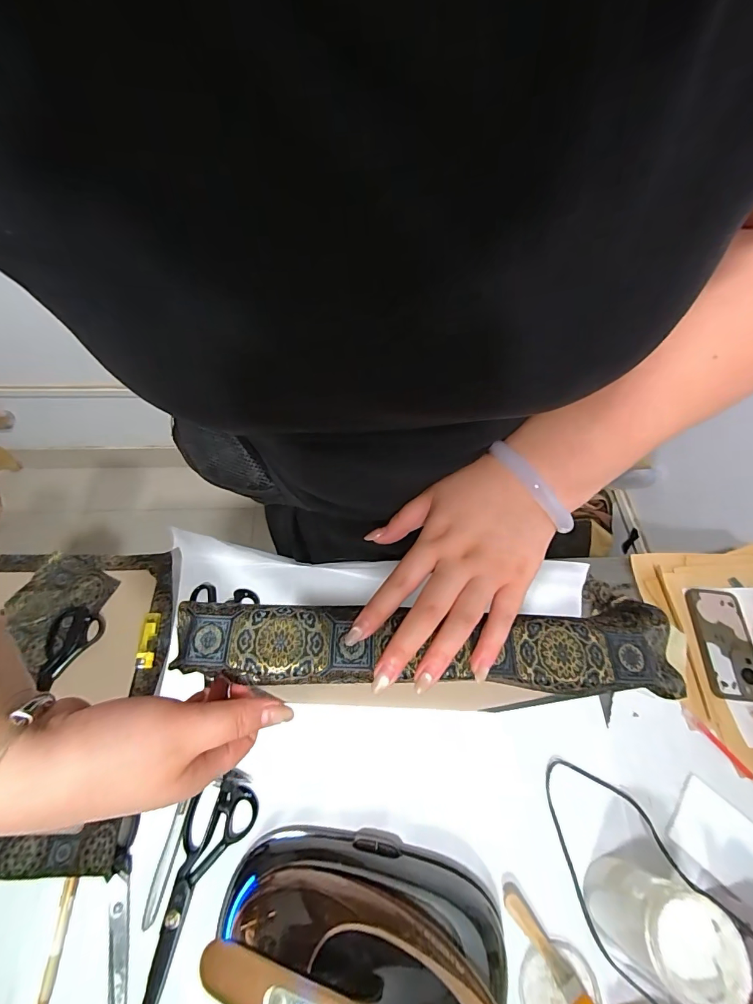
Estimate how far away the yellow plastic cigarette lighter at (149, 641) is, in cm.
59.8
